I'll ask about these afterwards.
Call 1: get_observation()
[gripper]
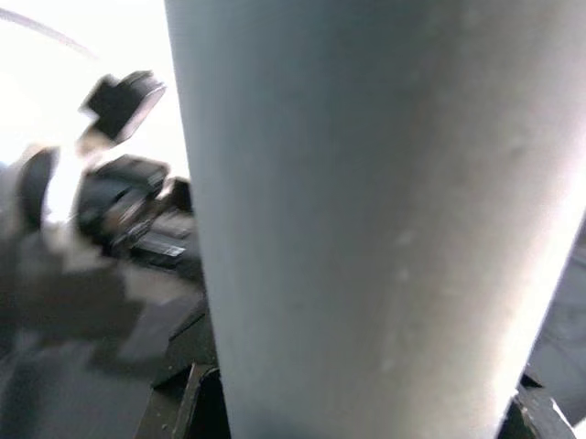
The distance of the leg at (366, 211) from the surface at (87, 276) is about 26.6 cm.
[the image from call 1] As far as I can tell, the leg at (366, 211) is 4.0 cm from the camera.
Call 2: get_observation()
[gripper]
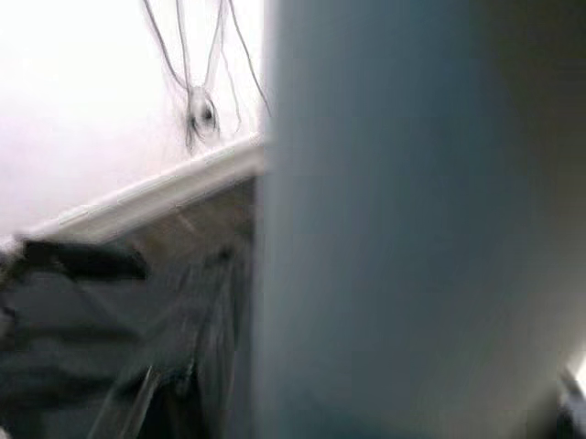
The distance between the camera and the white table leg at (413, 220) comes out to 4.4 cm.
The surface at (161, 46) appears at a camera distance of 83.7 cm.
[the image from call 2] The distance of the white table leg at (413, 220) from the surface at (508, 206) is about 1.9 cm.
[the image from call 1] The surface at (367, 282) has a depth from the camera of 4.3 cm.
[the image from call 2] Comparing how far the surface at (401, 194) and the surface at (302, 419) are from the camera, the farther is the surface at (302, 419).
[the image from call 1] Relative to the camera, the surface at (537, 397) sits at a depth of 6.4 cm.
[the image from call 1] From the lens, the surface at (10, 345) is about 21.2 cm away.
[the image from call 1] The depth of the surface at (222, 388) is 6.4 cm.
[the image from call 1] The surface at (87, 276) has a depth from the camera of 25.5 cm.
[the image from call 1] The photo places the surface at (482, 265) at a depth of 4.3 cm.
